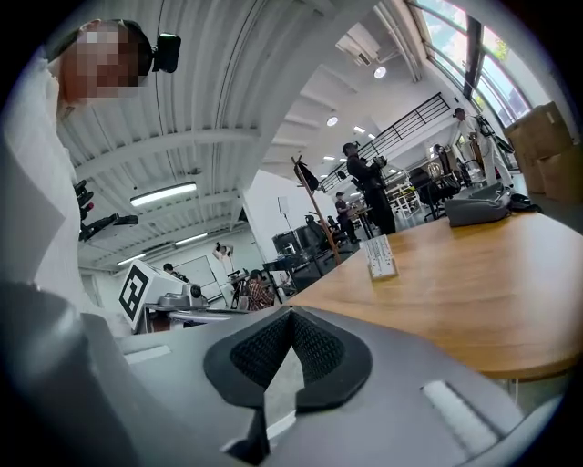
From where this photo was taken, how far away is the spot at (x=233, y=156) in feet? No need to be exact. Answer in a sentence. From the lens, the spot at (x=233, y=156) is about 7 feet away.
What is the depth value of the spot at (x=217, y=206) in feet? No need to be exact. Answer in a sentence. Along the camera's viewing axis, the spot at (x=217, y=206) is 12 feet out.
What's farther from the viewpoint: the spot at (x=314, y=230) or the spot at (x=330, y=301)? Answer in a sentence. Of the spot at (x=314, y=230) and the spot at (x=330, y=301), the one sitting further away is the spot at (x=314, y=230).
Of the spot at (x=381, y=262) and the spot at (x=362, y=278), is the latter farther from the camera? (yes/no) yes
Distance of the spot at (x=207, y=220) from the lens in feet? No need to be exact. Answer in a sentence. Seen from the camera, the spot at (x=207, y=220) lies at a depth of 14 feet.
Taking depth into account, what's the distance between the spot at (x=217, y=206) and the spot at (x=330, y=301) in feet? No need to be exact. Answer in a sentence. The spot at (x=330, y=301) lies at a distance from the spot at (x=217, y=206) of about 14 feet.
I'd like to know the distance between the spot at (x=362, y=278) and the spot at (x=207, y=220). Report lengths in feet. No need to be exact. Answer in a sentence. The Euclidean distance from the spot at (x=362, y=278) to the spot at (x=207, y=220) measures 16 feet.
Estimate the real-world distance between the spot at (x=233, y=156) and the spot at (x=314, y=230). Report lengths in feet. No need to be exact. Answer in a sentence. As the crow flies, the spot at (x=233, y=156) to the spot at (x=314, y=230) is 7 feet.
